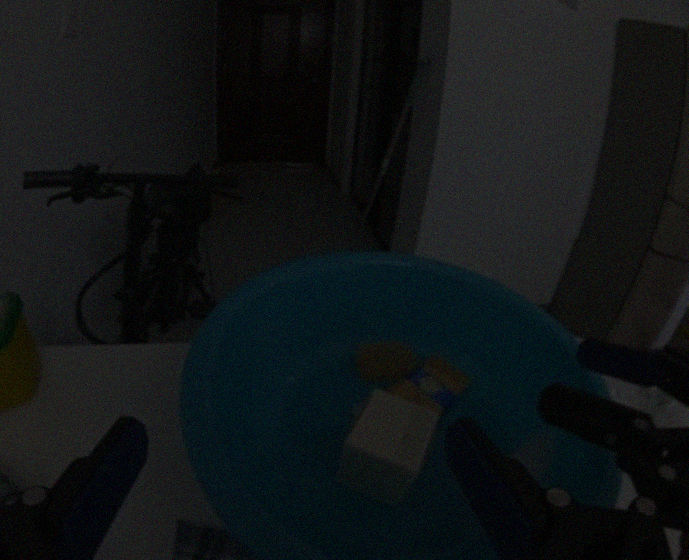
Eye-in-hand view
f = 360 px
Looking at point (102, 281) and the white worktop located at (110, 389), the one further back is point (102, 281).
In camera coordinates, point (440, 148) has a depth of 1.34 metres.
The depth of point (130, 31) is 1.09 metres.
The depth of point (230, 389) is 0.24 metres.
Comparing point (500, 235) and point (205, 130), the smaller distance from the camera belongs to point (500, 235).
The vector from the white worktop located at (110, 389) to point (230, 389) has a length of 0.16 metres.
